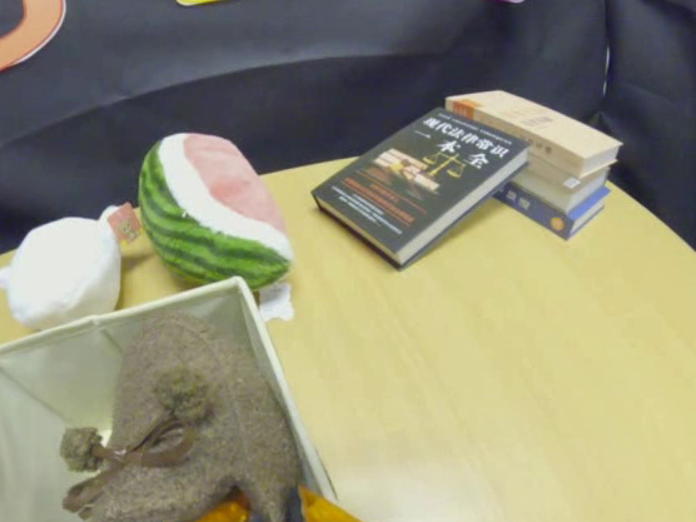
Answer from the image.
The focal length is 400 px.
- closer to viewer the plush watermelon slice at pixel 214,210 vs the tabletop at pixel 546,408: tabletop
- depth at pixel 460,204 (centimeters): 47.3
- the dark-covered book at pixel 421,185 depth from viewpoint (centimeters): 50.0
- farther from lens, pixel 399,352 or pixel 133,123: pixel 133,123
